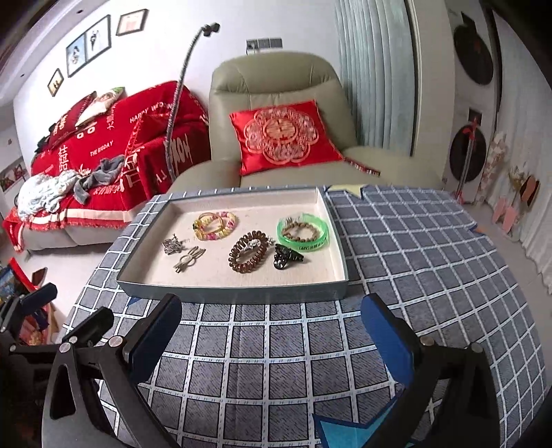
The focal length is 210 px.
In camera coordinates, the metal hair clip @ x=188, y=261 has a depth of 11.3 inches.
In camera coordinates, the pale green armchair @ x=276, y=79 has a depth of 35.2 inches.
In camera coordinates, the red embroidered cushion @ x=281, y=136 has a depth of 31.3 inches.
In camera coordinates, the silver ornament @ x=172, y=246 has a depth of 12.0 inches.
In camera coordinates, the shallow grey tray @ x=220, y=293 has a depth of 8.6 inches.
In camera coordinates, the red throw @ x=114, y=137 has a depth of 46.0 inches.
